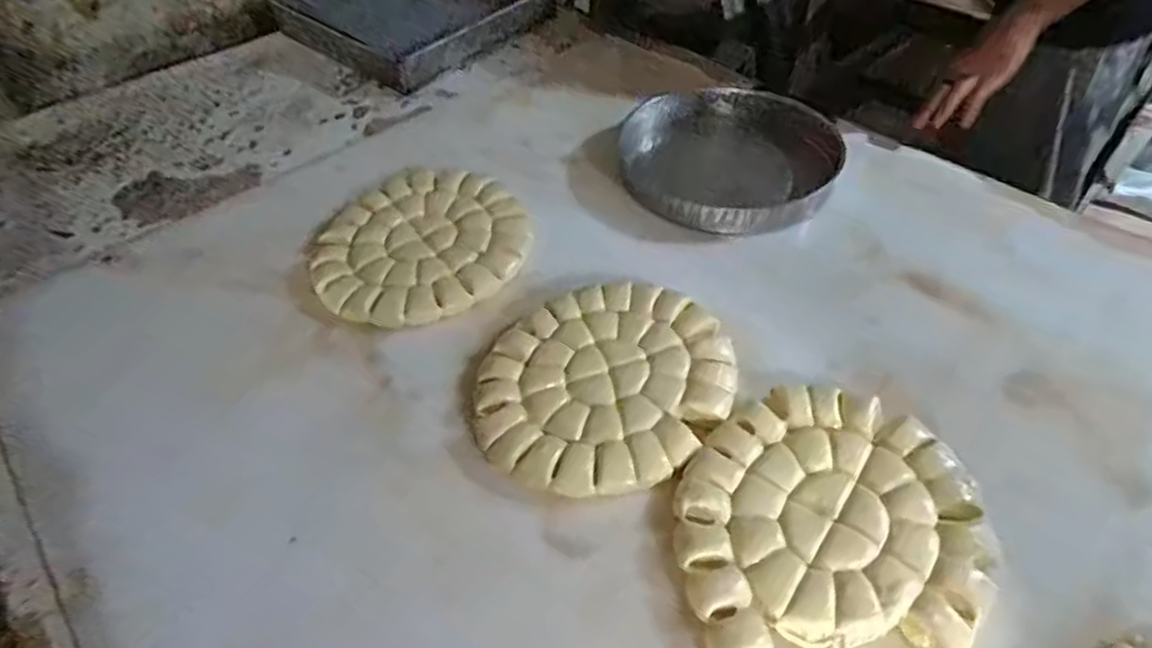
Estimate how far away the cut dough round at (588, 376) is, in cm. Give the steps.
Opposite edges: (472, 388), (738, 388)
Actual size ≈ 28.1 cm
Size in the image = 738 − 472 = 266 px
Focal length ≈ 650 px
Distance = focal length × actual size / size in the image = 650 × 28.1 / 266 = 68.7 cm
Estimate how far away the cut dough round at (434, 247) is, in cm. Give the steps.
Opposite edges: (311, 247), (530, 247)
Actual size ≈ 28.7 cm
Size in the image = 530 − 311 = 219 px
Distance = focal length × actual size / size in the image = 650 × 28.7 / 219 = 85.2 cm
